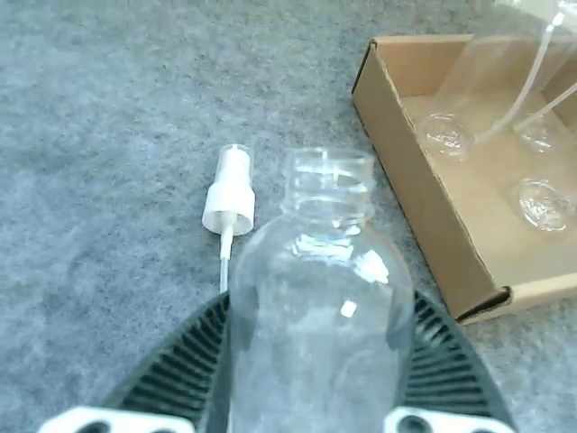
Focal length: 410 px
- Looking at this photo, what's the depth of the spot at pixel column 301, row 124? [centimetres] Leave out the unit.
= 23.6
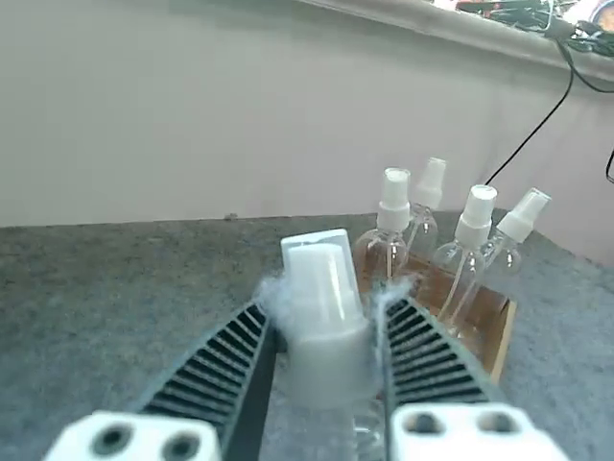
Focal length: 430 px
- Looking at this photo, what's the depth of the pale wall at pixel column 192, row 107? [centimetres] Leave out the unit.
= 48.6
